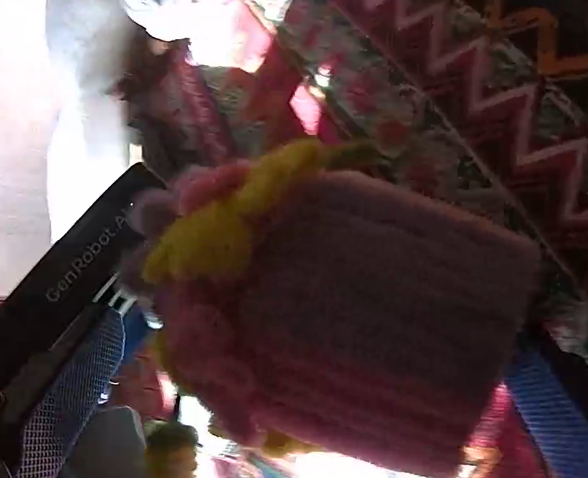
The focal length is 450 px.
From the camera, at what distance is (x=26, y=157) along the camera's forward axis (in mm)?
675

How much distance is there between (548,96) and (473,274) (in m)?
0.050

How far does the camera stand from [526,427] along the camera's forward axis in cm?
9.8

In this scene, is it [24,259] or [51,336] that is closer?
[51,336]

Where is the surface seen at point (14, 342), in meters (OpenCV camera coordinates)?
(-0.080, 0.033, 0.108)

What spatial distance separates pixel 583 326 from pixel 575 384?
0.022m

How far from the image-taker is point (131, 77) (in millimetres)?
298

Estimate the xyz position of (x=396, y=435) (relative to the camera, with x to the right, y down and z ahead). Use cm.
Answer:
(2.1, 4.2, 8.7)

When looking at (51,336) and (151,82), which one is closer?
(51,336)

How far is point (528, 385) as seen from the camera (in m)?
0.086

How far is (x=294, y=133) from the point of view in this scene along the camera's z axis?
176 millimetres

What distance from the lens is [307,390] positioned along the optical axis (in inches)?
3.55

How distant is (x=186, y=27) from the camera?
0.704ft

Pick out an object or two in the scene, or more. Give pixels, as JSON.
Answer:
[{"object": "pink knitted pouch", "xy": [350, 322]}]

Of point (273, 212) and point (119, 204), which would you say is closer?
point (273, 212)

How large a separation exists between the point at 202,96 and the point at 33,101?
0.520 m

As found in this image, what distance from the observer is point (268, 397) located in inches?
3.65
